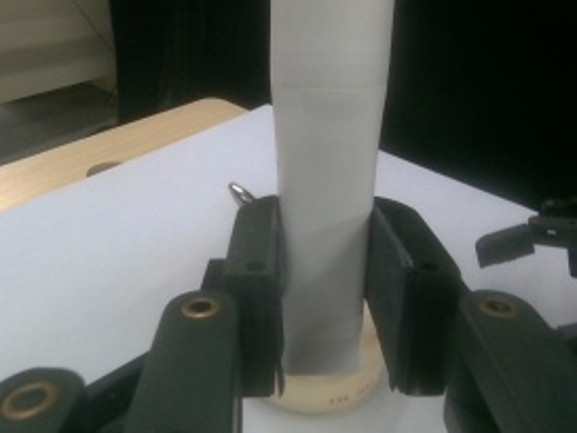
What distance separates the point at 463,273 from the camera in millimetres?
395

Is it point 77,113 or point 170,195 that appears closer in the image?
point 170,195

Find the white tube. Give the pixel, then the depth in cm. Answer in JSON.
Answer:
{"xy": [330, 165], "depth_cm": 8.5}

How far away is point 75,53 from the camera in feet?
5.245

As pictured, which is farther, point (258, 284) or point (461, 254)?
point (461, 254)

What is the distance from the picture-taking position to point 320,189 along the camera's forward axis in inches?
3.40

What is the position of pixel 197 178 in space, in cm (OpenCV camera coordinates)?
(-9.2, -3.8, 46.0)

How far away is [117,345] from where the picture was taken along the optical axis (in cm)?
29.1

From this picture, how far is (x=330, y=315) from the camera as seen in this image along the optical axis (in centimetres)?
9.5

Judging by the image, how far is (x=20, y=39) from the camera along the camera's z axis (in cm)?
142.8

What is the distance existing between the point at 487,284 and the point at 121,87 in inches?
60.47

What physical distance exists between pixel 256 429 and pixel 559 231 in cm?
23.7

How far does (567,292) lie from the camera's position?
396mm

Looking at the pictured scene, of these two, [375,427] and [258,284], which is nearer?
[258,284]

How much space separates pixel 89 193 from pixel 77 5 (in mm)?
1416

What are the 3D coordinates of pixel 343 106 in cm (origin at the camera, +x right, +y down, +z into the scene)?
(1.0, -2.0, 8.2)

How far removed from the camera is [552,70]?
67.0cm

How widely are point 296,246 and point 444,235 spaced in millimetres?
378
